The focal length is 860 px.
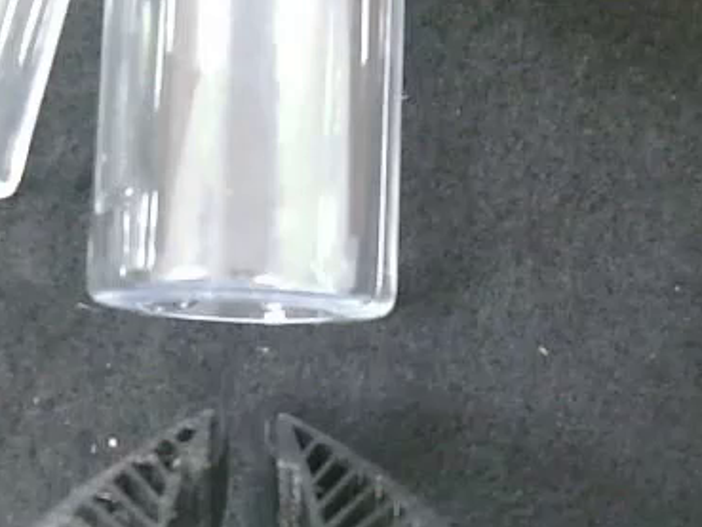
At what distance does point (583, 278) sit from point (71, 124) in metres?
0.084

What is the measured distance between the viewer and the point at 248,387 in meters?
0.132

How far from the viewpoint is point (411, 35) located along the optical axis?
0.139m

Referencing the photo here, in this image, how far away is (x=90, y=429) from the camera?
0.131m

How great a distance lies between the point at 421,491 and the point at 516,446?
0.016 m

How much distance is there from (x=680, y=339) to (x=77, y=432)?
9.3cm

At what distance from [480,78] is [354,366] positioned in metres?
0.049

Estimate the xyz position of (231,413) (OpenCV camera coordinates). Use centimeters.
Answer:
(-1.8, 2.3, 13.2)

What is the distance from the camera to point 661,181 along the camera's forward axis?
0.451 ft

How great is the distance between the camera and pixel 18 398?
0.131 m

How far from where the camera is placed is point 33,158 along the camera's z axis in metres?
0.135

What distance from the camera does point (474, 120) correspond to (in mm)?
137

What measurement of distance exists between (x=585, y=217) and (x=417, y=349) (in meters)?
0.033

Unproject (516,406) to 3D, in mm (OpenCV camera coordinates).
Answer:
(25, 22, 133)

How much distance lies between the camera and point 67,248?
0.436 ft

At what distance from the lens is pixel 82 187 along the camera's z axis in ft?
0.442

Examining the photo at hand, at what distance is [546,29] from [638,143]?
23 mm

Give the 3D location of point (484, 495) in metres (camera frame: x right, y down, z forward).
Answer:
(0.020, 0.035, 0.131)
